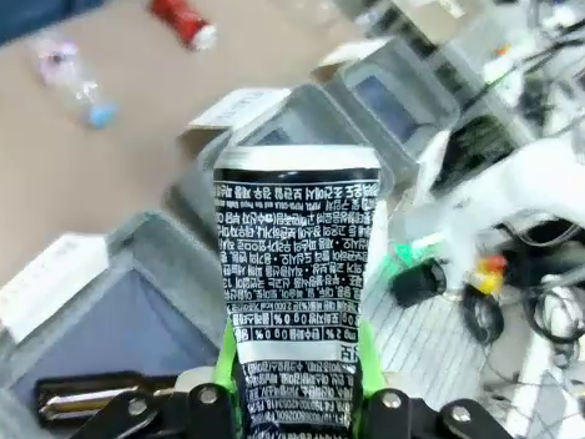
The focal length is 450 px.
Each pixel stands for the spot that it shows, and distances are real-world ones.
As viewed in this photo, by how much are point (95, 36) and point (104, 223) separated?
32.4cm

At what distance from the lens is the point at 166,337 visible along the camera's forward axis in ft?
1.692

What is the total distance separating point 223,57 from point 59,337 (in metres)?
0.541

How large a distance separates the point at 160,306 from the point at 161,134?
254mm

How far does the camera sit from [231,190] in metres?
0.109

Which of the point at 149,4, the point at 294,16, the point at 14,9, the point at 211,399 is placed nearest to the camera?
the point at 211,399

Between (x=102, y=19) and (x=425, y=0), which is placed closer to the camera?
(x=102, y=19)

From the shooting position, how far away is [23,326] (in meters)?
0.371

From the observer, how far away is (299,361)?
0.120 m

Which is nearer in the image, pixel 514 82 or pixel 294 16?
pixel 294 16

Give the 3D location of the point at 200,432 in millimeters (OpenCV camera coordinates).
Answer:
(-21, 49, 95)

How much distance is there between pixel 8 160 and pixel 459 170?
6.695ft

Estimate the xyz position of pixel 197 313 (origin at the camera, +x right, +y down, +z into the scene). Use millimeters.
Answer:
(-115, 115, 534)

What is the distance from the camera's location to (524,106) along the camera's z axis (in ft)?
6.388

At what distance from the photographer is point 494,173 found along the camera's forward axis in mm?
865

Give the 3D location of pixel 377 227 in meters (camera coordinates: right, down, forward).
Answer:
(0.130, 0.012, 0.684)

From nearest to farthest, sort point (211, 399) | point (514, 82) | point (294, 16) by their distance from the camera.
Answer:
point (211, 399)
point (294, 16)
point (514, 82)

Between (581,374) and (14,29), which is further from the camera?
(581,374)

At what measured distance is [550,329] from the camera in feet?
3.471

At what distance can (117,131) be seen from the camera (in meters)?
0.592

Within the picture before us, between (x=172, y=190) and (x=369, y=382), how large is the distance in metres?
0.522

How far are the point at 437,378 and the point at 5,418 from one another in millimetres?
838

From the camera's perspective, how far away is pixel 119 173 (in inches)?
22.36
